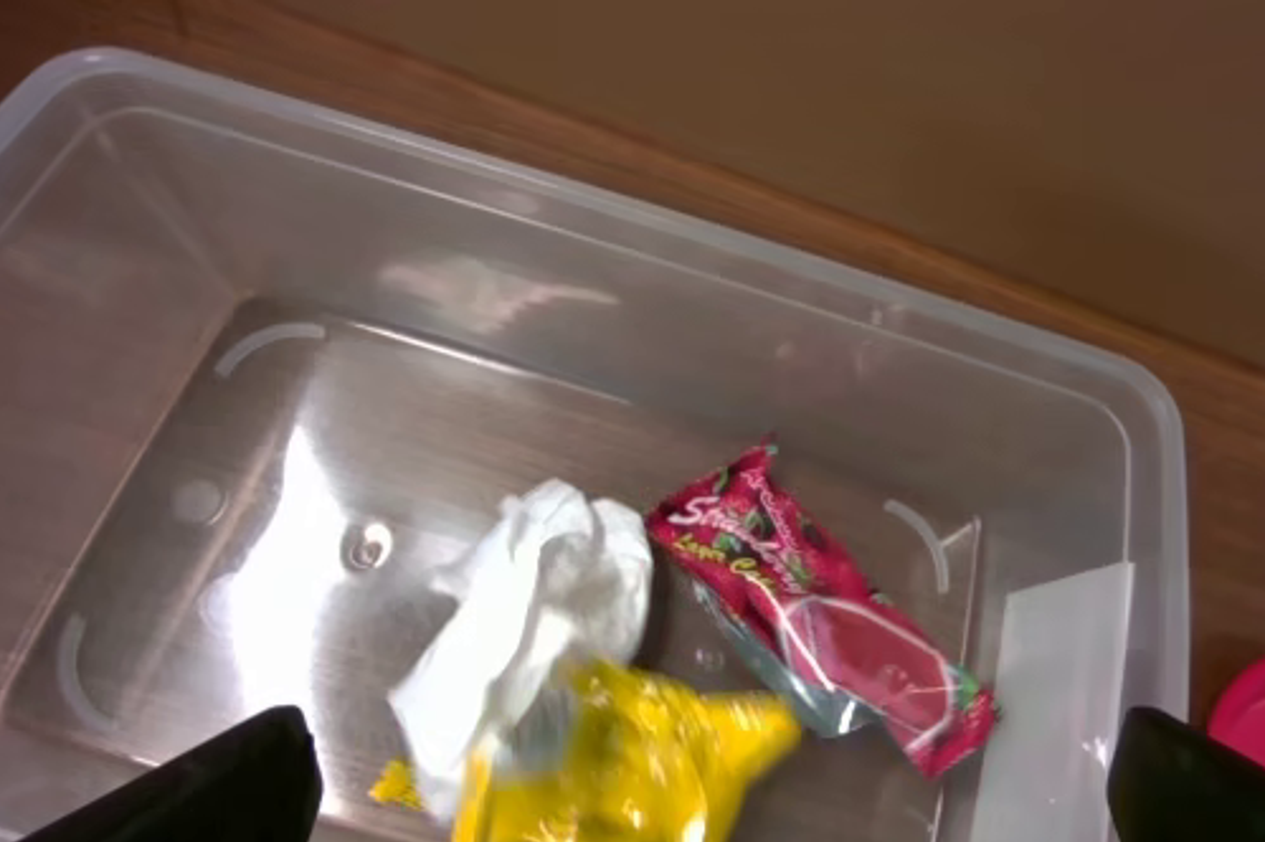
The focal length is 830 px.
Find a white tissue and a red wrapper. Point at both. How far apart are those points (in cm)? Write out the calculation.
White tissue: at (548, 582), depth ≈ 23.6 cm
Red wrapper: at (733, 528), depth ≈ 25.6 cm
Difference in the image plane ≈ 5.5 cm
Depth difference = 25.6 - 23.6 = 2.0 cm
Straight-line distance = sqrt(difference in the image plane^2 + depth difference^2) = sqrt(5.5^2 + 2.0^2) = 5.9 cm
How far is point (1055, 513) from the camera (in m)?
0.252
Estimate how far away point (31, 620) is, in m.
0.254
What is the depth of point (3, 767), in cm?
24.1
